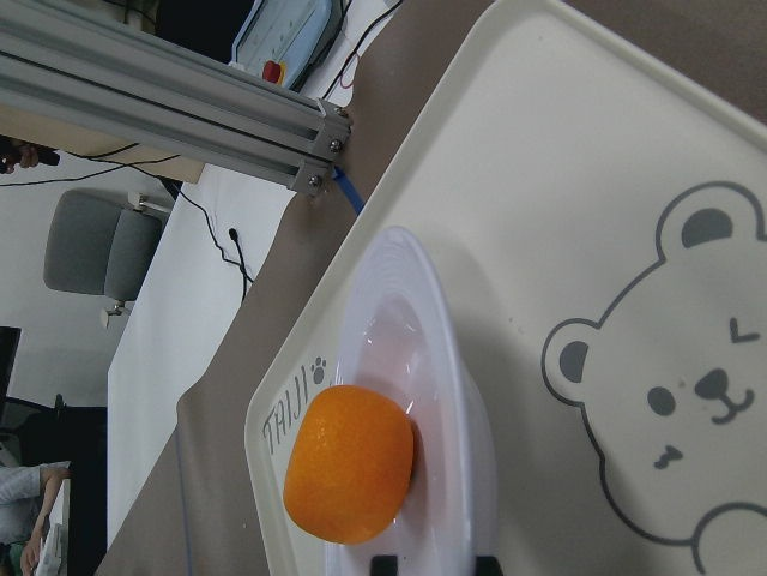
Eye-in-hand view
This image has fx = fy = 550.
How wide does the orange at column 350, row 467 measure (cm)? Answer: ~4.6cm
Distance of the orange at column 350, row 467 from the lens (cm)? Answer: ~20.2cm
